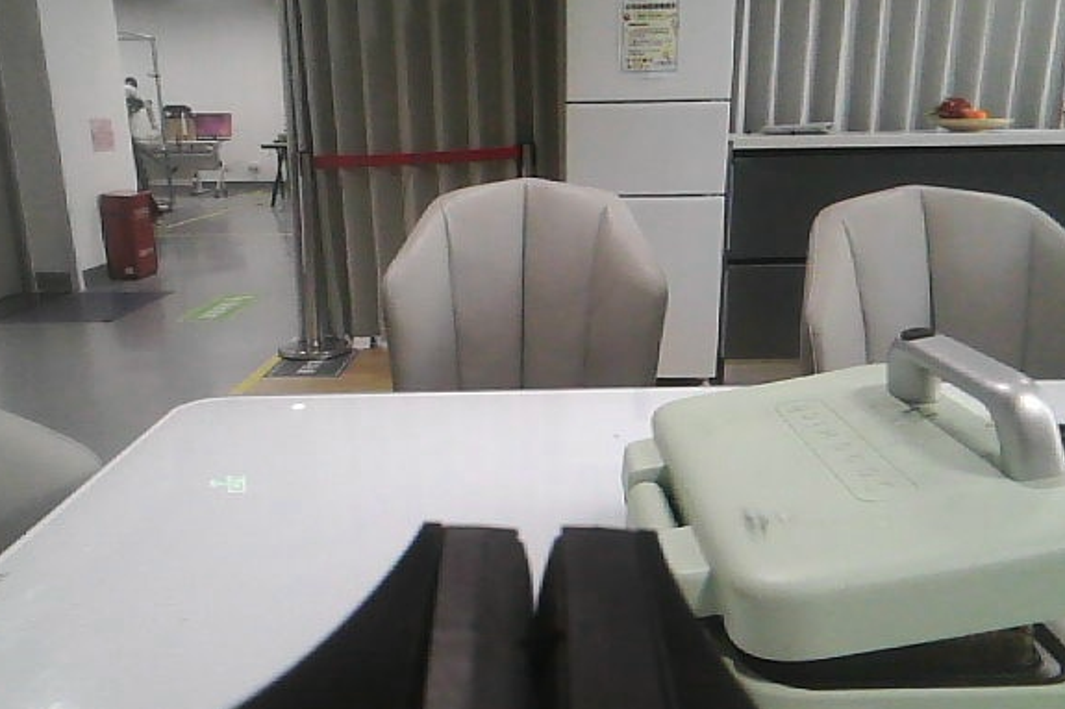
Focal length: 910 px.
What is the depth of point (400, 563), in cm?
10.4
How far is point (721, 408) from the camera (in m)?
0.540
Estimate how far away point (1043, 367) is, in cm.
134.6
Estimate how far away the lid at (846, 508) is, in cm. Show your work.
Physical span ≈ 15.3 cm
Opposite edges: (698, 542), (1061, 461)
Span in the image = √((1061 − 698)² + (542 − 461)²) = 372 px
Depth = focal length × physical span / span in the image = 910 × 15.3 / 372 = 37.4 cm
